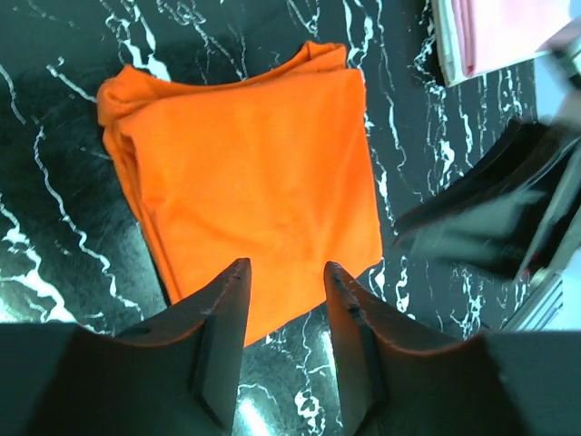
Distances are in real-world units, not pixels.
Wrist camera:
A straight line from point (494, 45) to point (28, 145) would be 46.2 cm long.
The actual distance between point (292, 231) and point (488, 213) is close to 14.6 cm.
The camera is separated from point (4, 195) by 21.1 cm.
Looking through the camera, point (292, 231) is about 29.9 cm away.
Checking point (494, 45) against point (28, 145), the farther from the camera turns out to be point (494, 45).
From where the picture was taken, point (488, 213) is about 22.6 cm away.
